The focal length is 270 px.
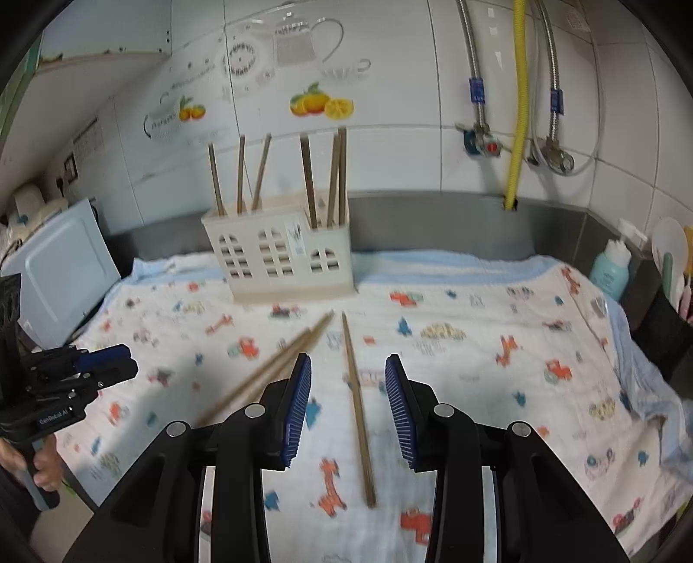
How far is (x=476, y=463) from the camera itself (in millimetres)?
53

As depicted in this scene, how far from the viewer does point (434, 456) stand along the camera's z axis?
2.48 inches

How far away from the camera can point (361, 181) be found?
41.1cm

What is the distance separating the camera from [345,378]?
273 millimetres

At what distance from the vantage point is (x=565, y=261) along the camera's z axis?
1.305 ft

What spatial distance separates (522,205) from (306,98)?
394 millimetres

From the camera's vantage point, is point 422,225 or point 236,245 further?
point 422,225

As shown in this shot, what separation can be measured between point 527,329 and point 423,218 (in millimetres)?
236

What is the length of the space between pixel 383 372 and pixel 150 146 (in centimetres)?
61.1

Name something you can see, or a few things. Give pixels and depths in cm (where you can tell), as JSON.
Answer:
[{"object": "cream utensil holder", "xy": [276, 259], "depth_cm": 34.1}, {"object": "printed cloth", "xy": [476, 368], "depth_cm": 25.8}, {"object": "single chopstick", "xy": [359, 412], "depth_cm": 23.6}, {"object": "teal bottle", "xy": [610, 268]}]

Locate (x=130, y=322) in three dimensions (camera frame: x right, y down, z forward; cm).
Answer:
(-40.8, 5.2, 38.2)

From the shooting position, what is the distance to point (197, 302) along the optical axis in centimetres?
40.9

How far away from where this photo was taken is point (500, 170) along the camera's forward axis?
0.354 meters

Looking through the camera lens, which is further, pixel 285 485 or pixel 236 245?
pixel 236 245

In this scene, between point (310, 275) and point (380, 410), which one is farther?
point (310, 275)

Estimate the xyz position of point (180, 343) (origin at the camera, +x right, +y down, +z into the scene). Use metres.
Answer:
(-0.242, 0.071, 0.333)

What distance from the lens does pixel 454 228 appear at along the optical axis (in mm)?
409

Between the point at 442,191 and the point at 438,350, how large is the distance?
0.858ft
